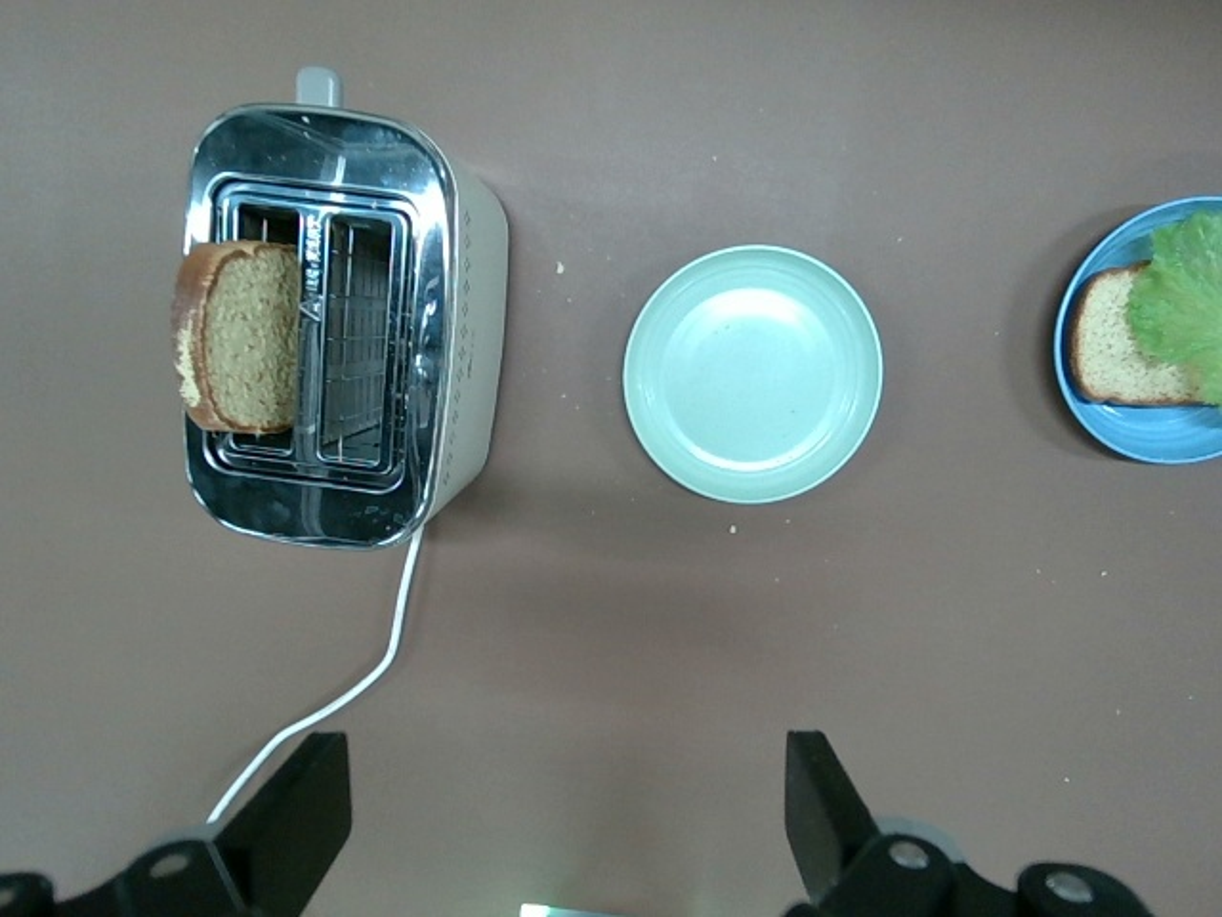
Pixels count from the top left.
Is the lettuce closer to the right or left edge of the photo?
Answer:
right
If the frame were rotated by two half-turns, where would the toaster sit relative to the lettuce, right or left?
Answer:
left
